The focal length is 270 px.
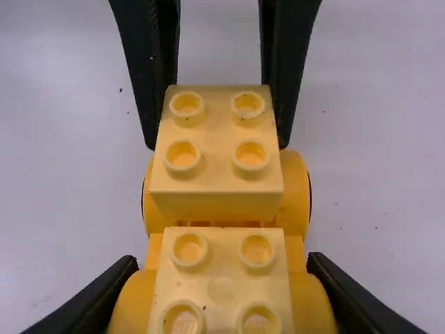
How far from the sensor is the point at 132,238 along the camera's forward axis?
0.367ft

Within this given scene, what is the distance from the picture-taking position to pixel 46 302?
3.88 inches

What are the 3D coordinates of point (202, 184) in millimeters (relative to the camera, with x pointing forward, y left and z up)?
(64, 5, -3)

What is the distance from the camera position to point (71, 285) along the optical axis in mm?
102

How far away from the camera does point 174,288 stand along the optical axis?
0.201 feet

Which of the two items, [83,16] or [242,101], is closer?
[242,101]

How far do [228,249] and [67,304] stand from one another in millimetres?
38

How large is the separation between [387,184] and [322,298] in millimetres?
77

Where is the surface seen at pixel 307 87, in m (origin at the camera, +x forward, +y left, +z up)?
(0.164, -0.051, 0.050)

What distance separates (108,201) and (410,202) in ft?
0.43

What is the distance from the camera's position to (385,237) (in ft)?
0.35

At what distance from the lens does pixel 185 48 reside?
19.7 centimetres

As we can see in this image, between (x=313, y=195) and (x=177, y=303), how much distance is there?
0.08 m

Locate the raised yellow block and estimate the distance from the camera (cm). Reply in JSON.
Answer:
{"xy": [217, 139], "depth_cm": 7.0}

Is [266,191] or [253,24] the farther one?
[253,24]

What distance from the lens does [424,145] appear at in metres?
0.13

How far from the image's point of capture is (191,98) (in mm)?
74
